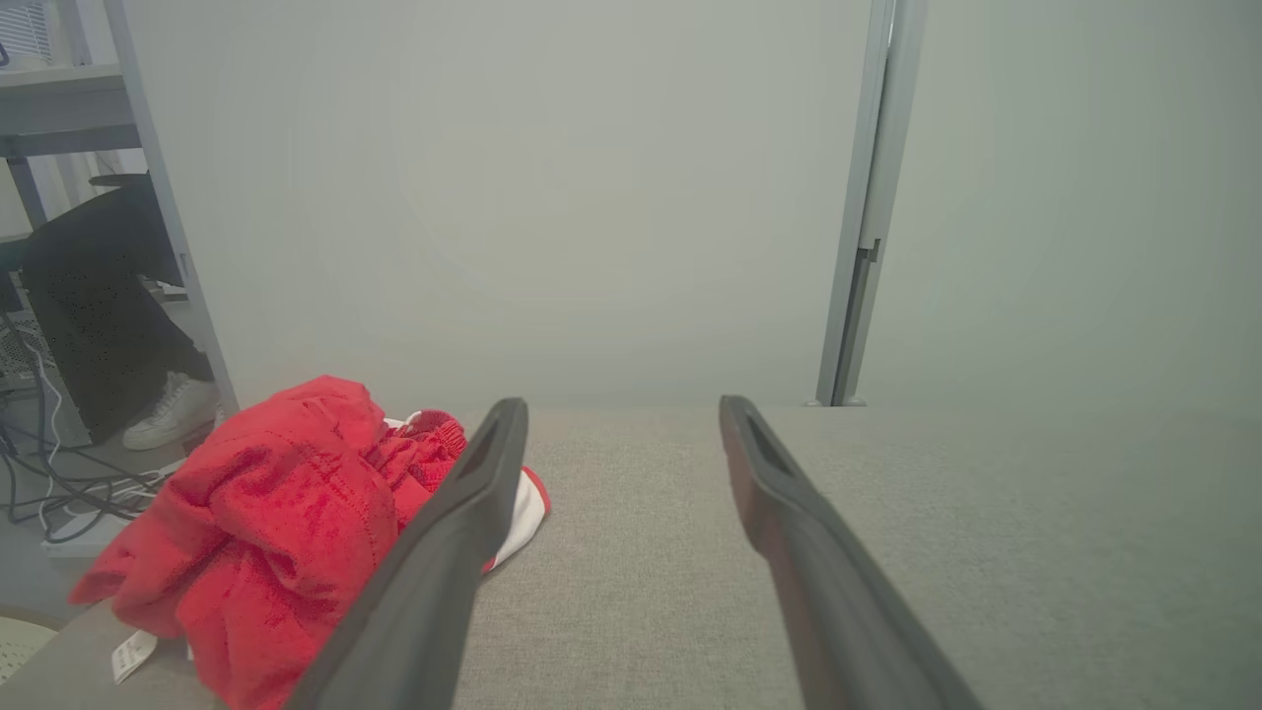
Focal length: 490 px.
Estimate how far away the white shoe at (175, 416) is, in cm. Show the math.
Real size ≈ 20.0 cm
Opposite edges: (153, 448), (201, 382)
Size in the image = sqrt((201 - 153)^2 + (448 - 382)^2) = 82 px
Distance from the camera = focal length * real size / size in the image = 490 * 20.0 / 82 = 119.5 cm
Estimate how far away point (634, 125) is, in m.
0.643
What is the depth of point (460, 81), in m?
0.615
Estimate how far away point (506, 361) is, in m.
0.761
